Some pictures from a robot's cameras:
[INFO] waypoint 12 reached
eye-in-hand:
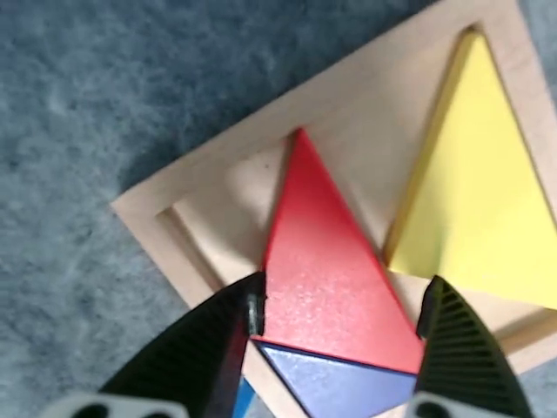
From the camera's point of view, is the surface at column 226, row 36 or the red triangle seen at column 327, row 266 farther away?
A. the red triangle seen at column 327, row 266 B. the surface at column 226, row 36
A.
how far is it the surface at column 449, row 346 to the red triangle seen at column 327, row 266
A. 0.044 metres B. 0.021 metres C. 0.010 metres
A.
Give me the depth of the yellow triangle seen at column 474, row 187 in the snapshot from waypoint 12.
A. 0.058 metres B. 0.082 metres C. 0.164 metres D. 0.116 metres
D.
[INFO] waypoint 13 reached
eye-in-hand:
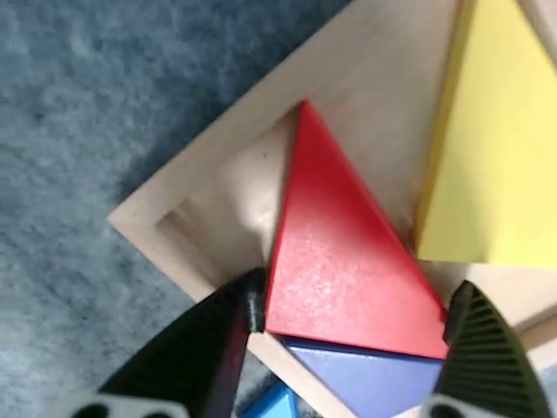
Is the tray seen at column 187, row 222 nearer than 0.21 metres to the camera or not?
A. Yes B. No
A.
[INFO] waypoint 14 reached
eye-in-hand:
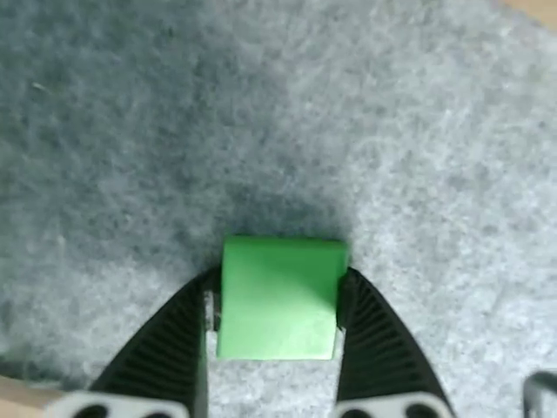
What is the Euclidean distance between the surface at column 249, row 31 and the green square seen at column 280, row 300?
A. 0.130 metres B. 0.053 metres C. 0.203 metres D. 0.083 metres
D.
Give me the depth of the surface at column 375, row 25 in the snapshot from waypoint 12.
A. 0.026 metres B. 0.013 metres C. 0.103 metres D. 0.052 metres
C.
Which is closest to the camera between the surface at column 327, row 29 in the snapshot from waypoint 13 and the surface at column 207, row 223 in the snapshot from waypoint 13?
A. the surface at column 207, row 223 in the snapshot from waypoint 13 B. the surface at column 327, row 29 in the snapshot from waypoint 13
B.
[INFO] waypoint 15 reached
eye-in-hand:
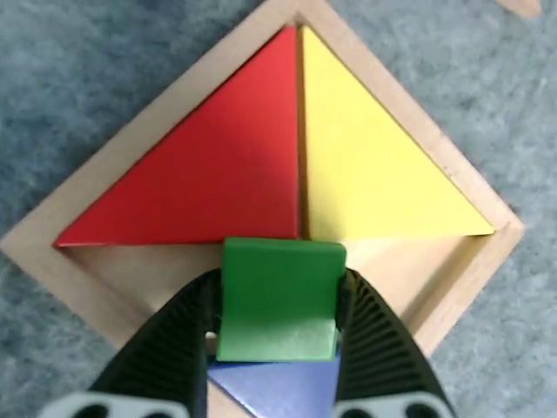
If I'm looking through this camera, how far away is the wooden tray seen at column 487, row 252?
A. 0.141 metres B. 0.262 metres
A.
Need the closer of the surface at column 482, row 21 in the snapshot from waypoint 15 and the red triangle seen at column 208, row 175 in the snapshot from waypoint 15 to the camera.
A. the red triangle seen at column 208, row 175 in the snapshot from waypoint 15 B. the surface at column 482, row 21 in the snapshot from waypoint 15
A.
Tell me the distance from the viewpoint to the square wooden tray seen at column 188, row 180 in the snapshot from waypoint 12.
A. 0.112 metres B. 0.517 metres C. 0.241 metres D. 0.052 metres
A.
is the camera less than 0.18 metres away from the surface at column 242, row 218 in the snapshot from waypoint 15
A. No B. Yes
B.
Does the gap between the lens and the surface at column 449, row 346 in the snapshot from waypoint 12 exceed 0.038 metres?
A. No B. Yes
B.
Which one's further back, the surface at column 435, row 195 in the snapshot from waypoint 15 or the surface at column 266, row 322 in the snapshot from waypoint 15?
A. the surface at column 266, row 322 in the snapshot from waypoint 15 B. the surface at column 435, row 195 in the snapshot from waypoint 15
B.
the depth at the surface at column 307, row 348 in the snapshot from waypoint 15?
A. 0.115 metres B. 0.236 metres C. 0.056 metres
A.
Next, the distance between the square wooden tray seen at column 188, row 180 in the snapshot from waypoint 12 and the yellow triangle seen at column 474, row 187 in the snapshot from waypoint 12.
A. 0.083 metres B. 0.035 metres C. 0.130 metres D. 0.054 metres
A.
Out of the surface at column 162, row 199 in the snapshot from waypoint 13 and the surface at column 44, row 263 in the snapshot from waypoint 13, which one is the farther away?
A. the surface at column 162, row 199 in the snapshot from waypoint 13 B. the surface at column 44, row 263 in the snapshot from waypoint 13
B.
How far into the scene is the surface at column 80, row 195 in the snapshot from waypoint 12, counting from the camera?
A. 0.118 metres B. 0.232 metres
A.
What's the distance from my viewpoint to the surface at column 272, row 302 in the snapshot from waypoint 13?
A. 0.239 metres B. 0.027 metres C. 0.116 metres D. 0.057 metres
C.
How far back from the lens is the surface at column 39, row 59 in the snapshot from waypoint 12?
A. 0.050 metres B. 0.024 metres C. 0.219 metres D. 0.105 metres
D.
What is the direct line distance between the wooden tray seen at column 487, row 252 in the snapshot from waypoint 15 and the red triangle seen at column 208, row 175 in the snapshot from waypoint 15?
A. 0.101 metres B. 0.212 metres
A.
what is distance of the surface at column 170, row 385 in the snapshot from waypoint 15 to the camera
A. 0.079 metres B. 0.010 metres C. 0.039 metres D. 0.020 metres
A.
